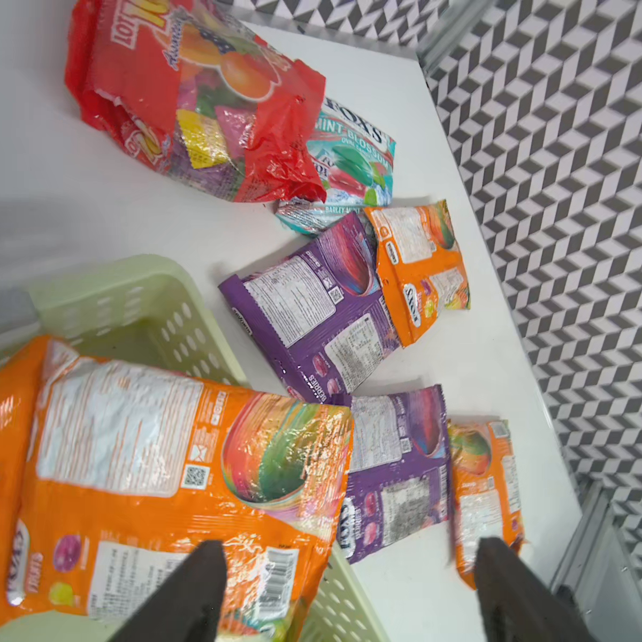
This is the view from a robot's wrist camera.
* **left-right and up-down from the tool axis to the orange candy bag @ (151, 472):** left 3.6 in, down 1.9 in
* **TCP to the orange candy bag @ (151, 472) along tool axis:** 2.8 in
